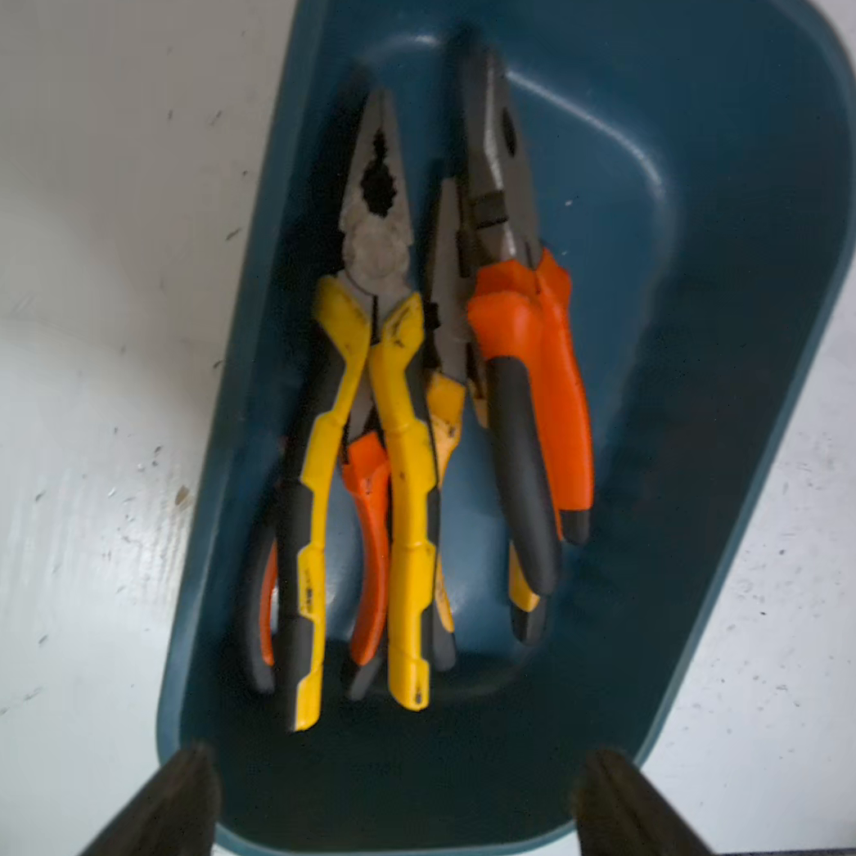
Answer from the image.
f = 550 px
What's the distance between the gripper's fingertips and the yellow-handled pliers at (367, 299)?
118 millimetres
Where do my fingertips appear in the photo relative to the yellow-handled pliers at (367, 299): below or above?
below
